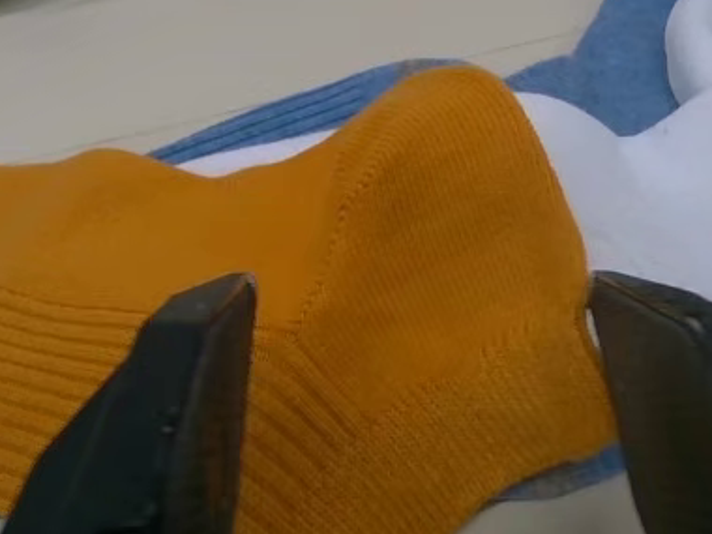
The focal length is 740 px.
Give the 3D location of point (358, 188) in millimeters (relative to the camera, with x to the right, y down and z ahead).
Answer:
(0, -13, 123)

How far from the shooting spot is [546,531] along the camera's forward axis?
0.118 metres

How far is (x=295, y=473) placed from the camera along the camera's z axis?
111 mm

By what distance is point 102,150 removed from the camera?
161 millimetres

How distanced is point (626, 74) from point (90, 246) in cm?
14.5

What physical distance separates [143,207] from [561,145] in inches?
3.51

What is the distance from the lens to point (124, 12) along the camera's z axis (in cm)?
26.0

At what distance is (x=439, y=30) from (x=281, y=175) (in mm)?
110

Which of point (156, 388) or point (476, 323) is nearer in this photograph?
point (156, 388)

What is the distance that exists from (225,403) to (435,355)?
43 mm

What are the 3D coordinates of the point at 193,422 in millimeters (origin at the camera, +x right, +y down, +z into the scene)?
(-15, 14, 69)

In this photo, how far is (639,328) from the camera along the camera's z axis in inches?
3.28

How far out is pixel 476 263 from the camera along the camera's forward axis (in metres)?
0.118

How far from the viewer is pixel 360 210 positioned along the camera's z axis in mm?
123

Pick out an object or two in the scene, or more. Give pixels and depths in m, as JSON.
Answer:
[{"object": "mustard sock", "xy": [338, 302], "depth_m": 0.123}]

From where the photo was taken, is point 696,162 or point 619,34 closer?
point 696,162

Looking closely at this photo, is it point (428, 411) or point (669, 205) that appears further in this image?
point (669, 205)

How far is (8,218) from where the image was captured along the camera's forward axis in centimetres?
15.8
